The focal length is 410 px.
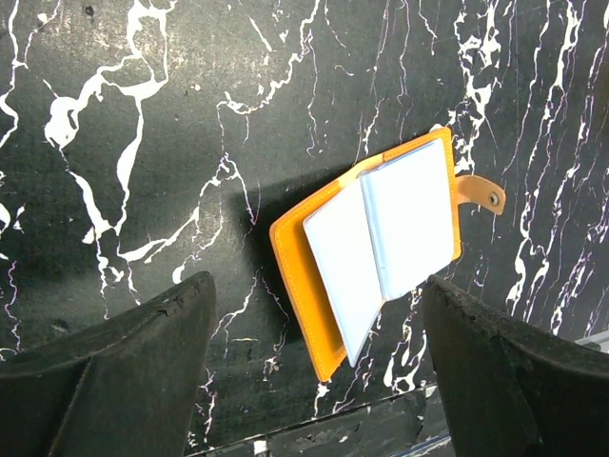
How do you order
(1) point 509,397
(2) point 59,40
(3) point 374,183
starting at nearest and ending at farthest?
(1) point 509,397, (2) point 59,40, (3) point 374,183

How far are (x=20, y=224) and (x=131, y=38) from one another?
9.0 centimetres

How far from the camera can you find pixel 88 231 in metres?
0.186

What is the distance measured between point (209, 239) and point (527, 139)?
10.80 inches

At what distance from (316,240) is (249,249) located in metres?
0.044

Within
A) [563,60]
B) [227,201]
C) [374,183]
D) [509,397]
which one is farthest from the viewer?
[563,60]

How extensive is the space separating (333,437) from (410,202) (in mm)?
186

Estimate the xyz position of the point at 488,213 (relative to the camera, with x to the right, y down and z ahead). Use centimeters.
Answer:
(15.2, -1.2, 33.2)

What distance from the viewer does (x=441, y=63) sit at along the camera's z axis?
264mm

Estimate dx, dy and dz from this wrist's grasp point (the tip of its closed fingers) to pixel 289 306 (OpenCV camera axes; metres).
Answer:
(-0.013, 0.029, 0.104)

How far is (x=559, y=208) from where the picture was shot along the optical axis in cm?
38.9

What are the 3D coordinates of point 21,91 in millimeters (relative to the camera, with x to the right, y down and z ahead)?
(-108, -52, 162)

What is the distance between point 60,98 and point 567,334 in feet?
1.791

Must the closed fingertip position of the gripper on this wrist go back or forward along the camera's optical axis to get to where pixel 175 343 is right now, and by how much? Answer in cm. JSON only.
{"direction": "back", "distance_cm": 4.0}

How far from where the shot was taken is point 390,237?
0.264m

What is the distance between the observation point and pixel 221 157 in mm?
207

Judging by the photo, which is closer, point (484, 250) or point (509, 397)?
point (509, 397)

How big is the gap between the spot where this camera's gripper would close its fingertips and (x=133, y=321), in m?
0.069

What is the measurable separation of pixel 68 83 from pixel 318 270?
0.452 feet

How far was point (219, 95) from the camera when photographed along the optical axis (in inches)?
7.84

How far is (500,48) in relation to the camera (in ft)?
0.946

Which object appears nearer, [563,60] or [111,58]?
[111,58]

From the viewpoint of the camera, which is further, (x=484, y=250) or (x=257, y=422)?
(x=484, y=250)

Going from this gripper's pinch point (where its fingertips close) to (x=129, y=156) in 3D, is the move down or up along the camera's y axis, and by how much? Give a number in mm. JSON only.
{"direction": "up", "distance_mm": 51}

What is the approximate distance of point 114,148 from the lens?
0.183 metres

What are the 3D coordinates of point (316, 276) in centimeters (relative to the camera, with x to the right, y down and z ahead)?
(0.7, 2.5, 21.7)

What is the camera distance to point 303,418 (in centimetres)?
28.5
